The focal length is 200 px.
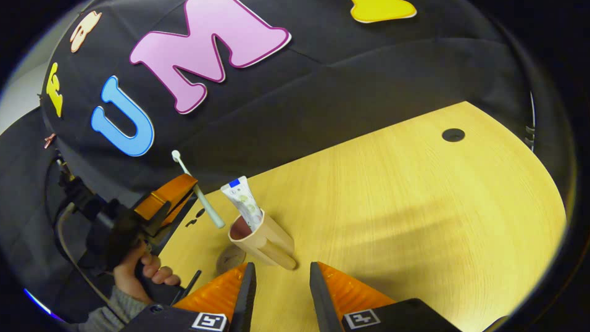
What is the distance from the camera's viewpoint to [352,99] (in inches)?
16.79

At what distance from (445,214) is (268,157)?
49.2cm

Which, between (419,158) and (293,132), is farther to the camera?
(293,132)

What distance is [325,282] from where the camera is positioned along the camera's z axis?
0.103 meters

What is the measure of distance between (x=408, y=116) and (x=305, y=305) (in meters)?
0.502

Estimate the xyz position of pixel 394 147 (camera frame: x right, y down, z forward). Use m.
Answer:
(0.213, -0.046, 0.389)

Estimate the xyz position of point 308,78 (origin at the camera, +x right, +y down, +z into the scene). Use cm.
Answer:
(3.4, -21.9, 39.8)

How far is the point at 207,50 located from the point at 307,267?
52.9cm

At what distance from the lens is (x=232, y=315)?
67mm

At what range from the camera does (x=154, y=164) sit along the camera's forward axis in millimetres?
626

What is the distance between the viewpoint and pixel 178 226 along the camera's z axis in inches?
27.48

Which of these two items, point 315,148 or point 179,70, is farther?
point 315,148

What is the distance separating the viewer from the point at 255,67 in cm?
38.4

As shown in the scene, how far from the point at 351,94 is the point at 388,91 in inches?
3.59

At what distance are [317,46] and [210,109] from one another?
0.316 metres

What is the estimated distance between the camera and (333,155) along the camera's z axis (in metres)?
0.500

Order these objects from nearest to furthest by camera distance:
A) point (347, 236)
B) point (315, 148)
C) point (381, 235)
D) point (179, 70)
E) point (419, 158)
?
1. point (381, 235)
2. point (347, 236)
3. point (419, 158)
4. point (179, 70)
5. point (315, 148)

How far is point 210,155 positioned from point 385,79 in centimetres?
55.2

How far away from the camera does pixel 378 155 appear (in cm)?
39.9

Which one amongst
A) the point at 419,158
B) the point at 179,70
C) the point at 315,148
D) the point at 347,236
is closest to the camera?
the point at 347,236

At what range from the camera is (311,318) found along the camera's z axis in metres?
0.185

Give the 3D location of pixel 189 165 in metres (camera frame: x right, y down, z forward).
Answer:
(-0.370, -0.005, 0.632)

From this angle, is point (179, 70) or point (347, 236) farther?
point (179, 70)
